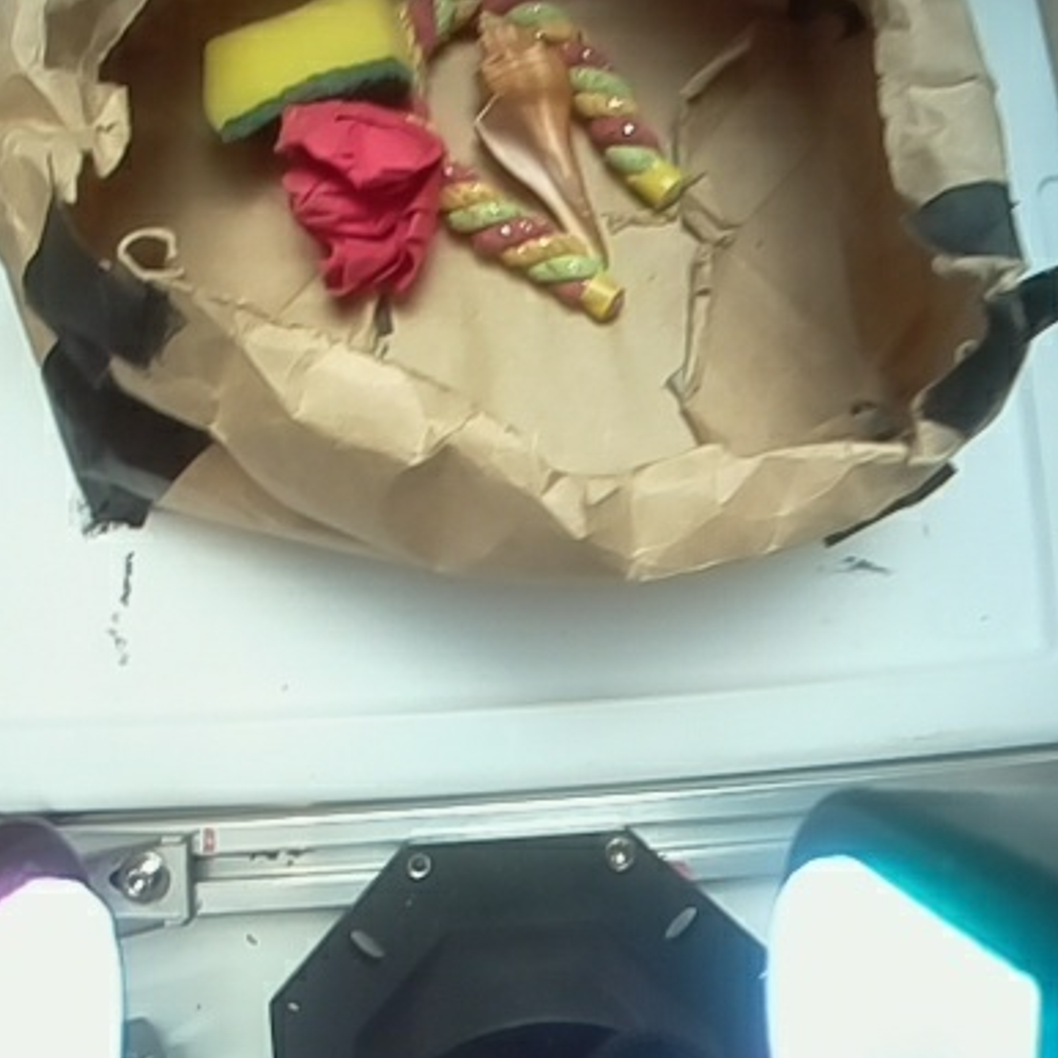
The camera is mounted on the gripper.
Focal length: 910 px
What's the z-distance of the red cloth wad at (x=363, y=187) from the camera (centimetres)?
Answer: Somewhere near 25.0cm.
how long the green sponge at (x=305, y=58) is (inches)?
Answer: I'd guess 2.6in.
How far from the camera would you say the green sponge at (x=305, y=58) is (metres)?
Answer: I'd say 0.260m.
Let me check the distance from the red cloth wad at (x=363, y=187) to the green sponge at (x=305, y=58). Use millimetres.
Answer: Approximately 47mm.
